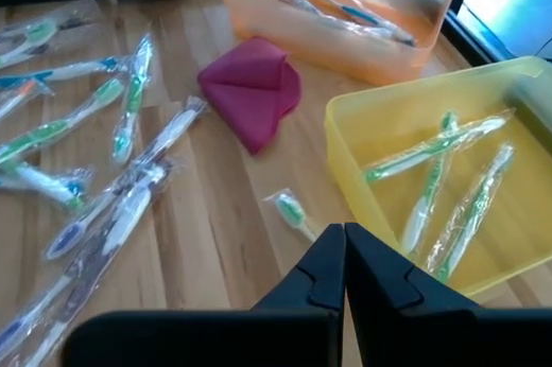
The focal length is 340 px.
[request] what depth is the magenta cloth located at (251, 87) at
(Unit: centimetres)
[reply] 36.9 centimetres
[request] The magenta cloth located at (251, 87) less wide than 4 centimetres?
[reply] nope
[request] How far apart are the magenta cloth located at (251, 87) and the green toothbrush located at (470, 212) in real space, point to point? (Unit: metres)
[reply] 0.253 metres
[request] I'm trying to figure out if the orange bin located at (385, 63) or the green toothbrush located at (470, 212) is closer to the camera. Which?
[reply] the green toothbrush
